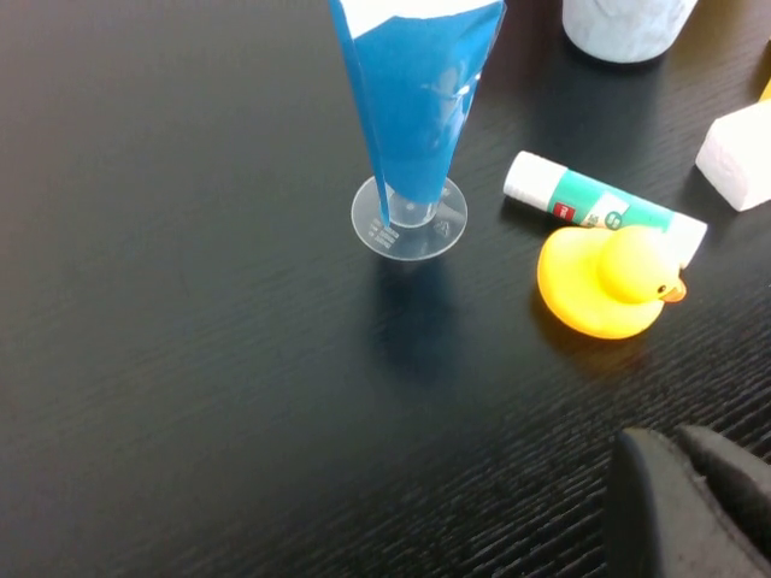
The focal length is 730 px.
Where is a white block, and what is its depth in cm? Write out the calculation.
Location: (735, 155)
Opposite edges: (733, 113), (733, 206)
Apparent span = 206 − 113 = 93 px
True span ≈ 4.0 cm
Depth = focal length × true span ÷ apparent span = 730 × 4.0 ÷ 93 = 31.4 cm
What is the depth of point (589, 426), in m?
0.272
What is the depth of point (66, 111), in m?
0.367
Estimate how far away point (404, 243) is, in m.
0.317
